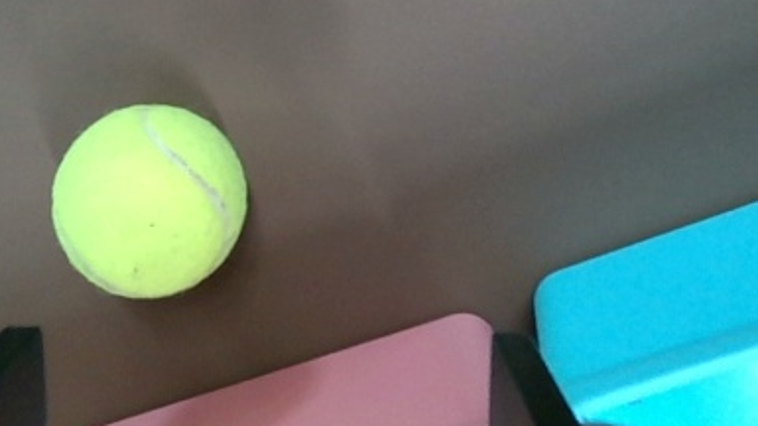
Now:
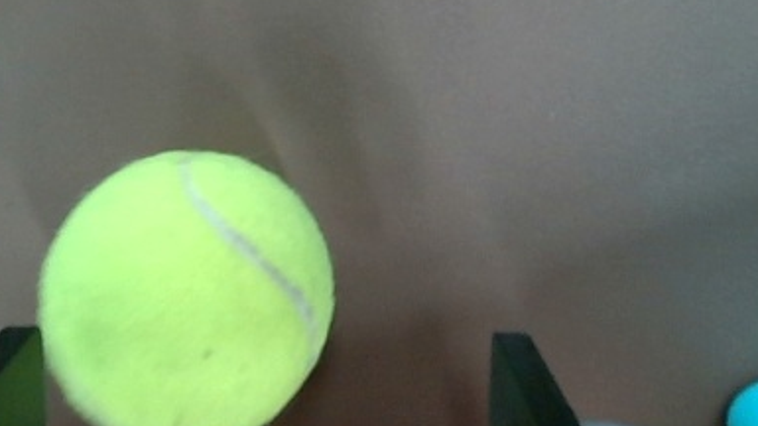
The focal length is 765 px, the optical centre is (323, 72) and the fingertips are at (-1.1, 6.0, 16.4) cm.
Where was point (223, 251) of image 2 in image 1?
[164, 163]
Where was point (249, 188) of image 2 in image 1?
[184, 125]
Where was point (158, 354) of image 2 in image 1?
[122, 233]
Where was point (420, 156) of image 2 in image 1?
[316, 111]
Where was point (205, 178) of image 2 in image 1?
[157, 119]
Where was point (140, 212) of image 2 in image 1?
[114, 144]
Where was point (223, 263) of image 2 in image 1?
[164, 170]
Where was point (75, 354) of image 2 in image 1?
[73, 231]
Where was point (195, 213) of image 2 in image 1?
[148, 140]
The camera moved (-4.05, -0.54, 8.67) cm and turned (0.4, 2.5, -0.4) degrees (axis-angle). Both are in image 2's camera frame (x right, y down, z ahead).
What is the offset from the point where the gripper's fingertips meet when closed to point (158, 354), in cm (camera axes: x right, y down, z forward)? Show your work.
Match in image 1: (122, 233)
Lens distortion: small
With the camera's turn undone = (122, 233) rotated by (-0.4, -2.5, 0.4) degrees = (84, 239)
Parallax in y = 239 − 354 = -115 px
Pixels from centre = 239 − 72 = 167 px
Depth = (focal length × move down − pixels from centre × move ahead) / parallax = (765 × (-0.54) − 167 × 8.67) / (-115) = (-413.1 − 1447.89) / (-115) = -1860.99 / (-115) = 16.2 cm
Right of the camera = (x − centre x) × depth / focal length = (158 − 323) × 16.2 / 765 = -3.5 cm
Down from the camera = (y − centre y) × depth / focal length = (354 − 72) × 16.2 / 765 = 6.0 cm
Offset = (right, down, depth) − fingertips = (-3.5, 6.0, 16.2) − (-1.1, 6.0, 16.4) = (-2.4, 0.0, -0.2) cm
Between the fingers? maybe
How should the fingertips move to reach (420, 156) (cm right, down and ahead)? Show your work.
Match in image 1: (316, 111)
Lens distortion: small
With the camera's turn undone = (316, 111) rotated by (-0.4, -2.5, 0.4) degrees = (282, 116)
Parallax in x = 282 − 420 = -138 px
Pixels from centre = 282 − 323 = -41 px
Depth = (focal length × move right − pixels from centre × move ahead) / parallax = (765 × (-4.05) − (-41) × 8.67) / (-138) = (-3098.25 − (-355.47)) / (-138) = -2742.78 / (-138) = 19.9 cm
Right of the camera = (x − centre x) × depth / focal length = (420 − 323) × 19.9 / 765 = 2.5 cm
Down from the camera = (y − centre y) × depth / focal length = (156 − 72) × 19.9 / 765 = 2.2 cm
Offset = (right, down, depth) − fingertips = (2.5, 2.2, 19.9) − (-1.1, 6.0, 16.4) = (3.6, -3.8, 3.5) cm
Between the fingers? no
